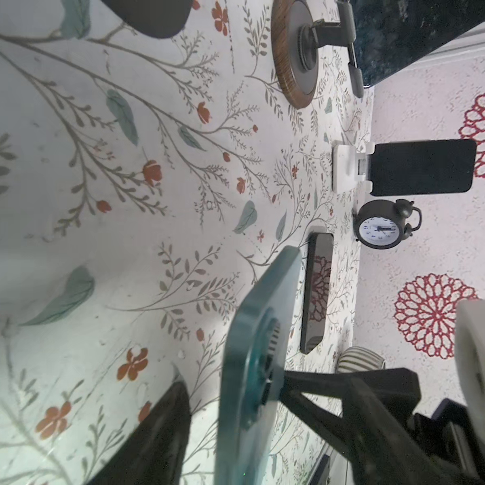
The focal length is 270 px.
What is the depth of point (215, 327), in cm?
19.6
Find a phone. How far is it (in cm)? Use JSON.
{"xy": [320, 239], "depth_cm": 34.5}
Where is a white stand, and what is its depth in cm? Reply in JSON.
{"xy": [350, 162], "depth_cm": 43.9}
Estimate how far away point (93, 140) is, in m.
0.12
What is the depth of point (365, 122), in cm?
54.7
